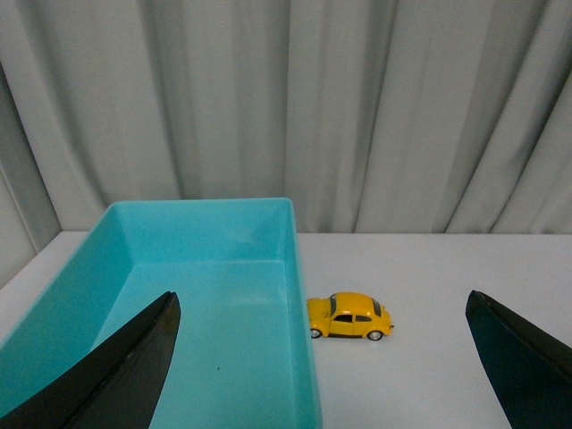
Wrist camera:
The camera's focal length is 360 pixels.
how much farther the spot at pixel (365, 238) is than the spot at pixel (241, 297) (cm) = 12.9
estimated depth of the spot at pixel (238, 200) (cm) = 47.2
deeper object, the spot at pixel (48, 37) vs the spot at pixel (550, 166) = spot at pixel (550, 166)
